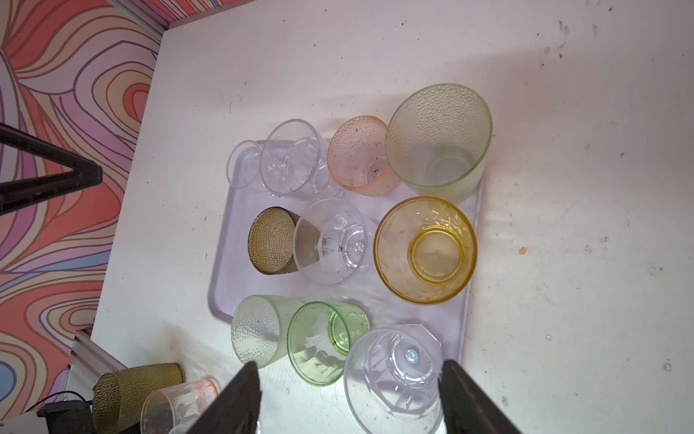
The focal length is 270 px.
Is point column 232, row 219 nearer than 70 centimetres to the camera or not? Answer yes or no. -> yes
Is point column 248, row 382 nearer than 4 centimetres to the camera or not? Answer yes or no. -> no
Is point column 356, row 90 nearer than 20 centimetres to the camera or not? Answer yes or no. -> no
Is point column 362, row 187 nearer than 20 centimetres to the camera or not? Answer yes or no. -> no
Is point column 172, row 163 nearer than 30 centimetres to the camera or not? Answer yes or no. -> no
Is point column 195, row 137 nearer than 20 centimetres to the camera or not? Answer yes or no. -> no
